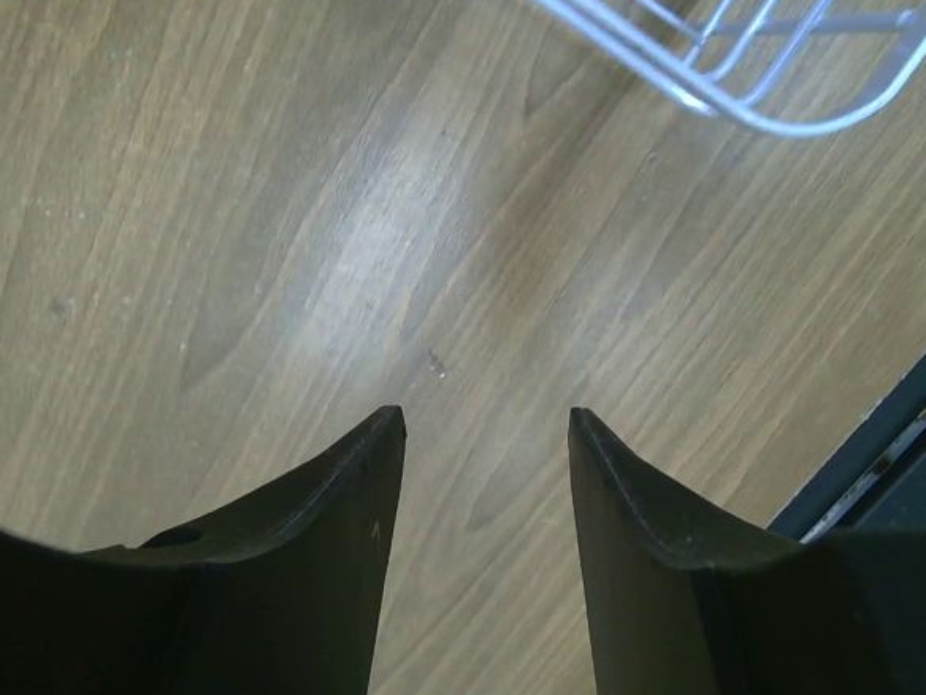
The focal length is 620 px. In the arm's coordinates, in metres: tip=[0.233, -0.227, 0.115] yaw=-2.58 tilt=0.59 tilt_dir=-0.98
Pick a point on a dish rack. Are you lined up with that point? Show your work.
Dish rack: pixel (600, 0)
Spot straight below the gripper: (500, 318)
Gap right in the image ≈ 0.034 m
Gap up in the image ≈ 0.113 m
Image right, in the arm's axes = (cos(yaw), sin(yaw)) = (cos(-2.58), sin(-2.58)) = (-0.846, -0.533)
Image up, in the arm's axes = (-sin(yaw), cos(yaw)) = (0.533, -0.846)
Move = gap right × image right + gap up × image up = 0.034 × (-0.846, -0.533) + 0.113 × (0.533, -0.846) = (0.031, -0.114) m
Goal = tip + move = (0.233, -0.227) + (0.031, -0.114) = (0.264, -0.341) m
Length of the move = √(0.031² + (-0.114)²) = 0.118 m
Lined up (within 0.02 m)? 0.118 ≥ 0.02, so no
